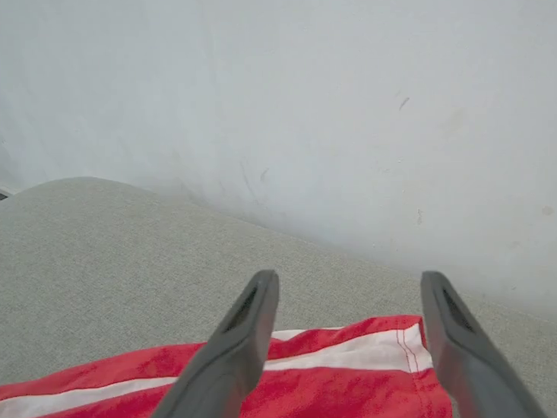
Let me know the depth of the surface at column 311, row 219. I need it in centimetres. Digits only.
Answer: 53.4
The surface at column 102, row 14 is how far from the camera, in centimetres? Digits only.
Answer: 57.6
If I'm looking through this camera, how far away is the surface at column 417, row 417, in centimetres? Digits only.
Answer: 20.7
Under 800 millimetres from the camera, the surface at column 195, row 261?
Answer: Yes.
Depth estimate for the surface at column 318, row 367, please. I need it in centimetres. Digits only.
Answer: 24.7
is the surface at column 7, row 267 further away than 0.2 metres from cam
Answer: Yes.
